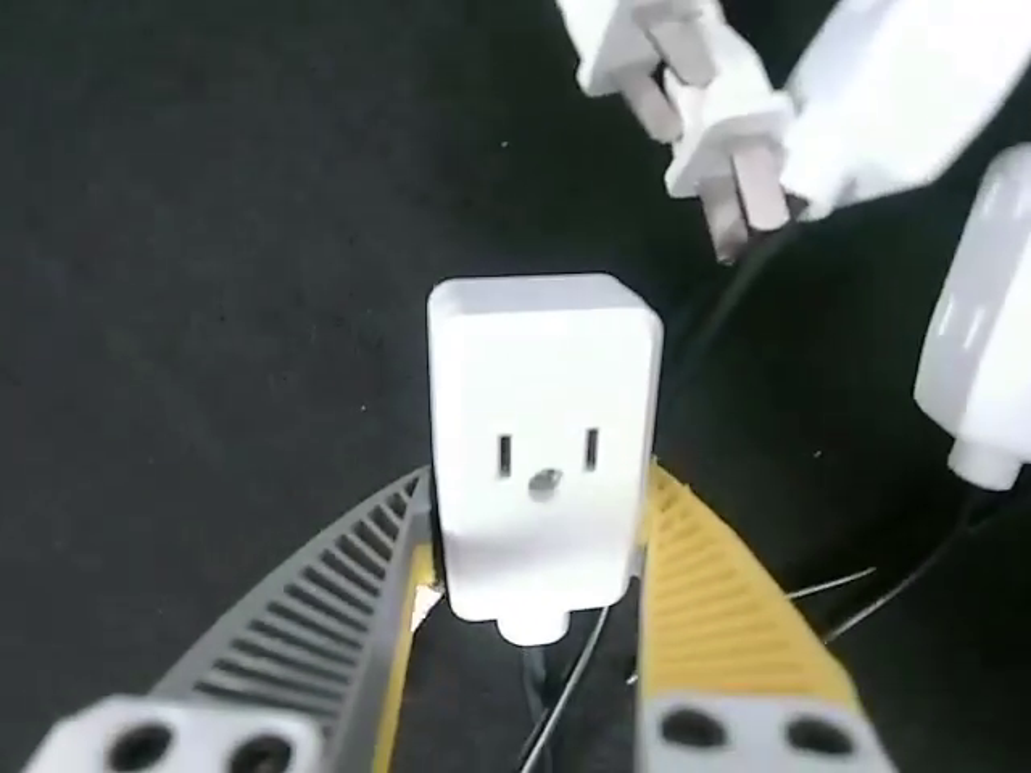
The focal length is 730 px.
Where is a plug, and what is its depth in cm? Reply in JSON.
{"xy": [542, 361], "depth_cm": 11.0}
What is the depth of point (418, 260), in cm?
19.0
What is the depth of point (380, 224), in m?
0.191
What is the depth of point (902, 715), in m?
0.175
